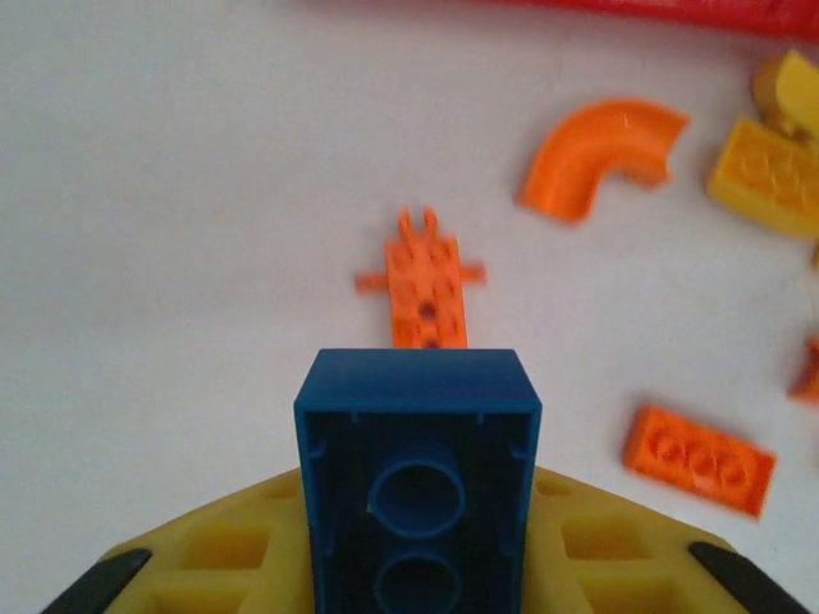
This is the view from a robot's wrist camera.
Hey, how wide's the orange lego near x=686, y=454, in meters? 0.03
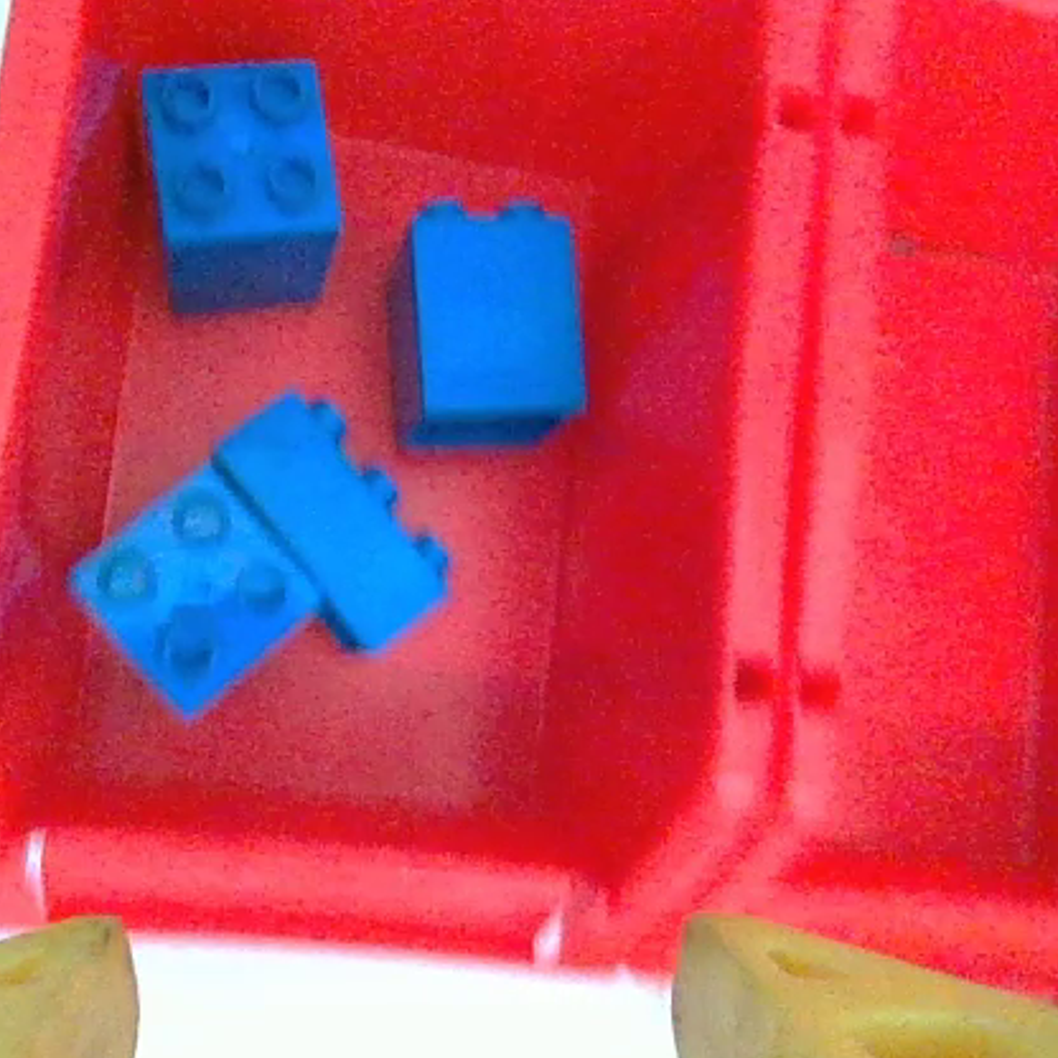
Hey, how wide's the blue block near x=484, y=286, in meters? 0.04
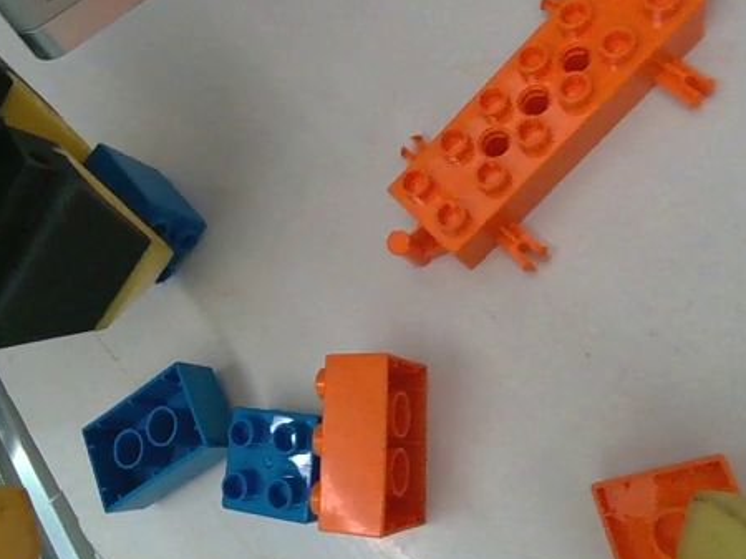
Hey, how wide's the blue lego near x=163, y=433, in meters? 0.03
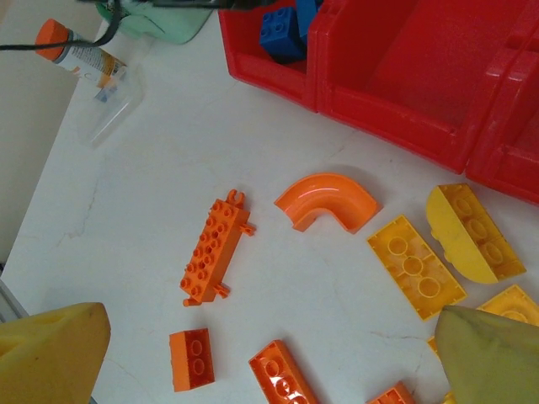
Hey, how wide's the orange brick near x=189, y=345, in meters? 0.04
